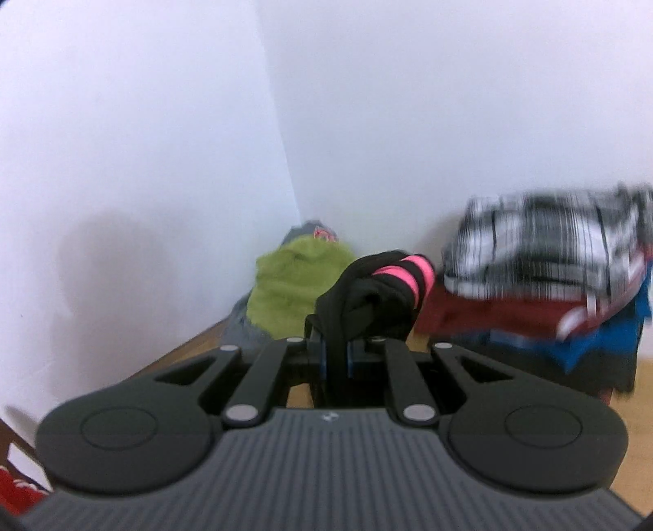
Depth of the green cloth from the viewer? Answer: About 88.7 cm
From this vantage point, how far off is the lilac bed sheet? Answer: I can't answer that: there isn't a lilac bed sheet in the photo.
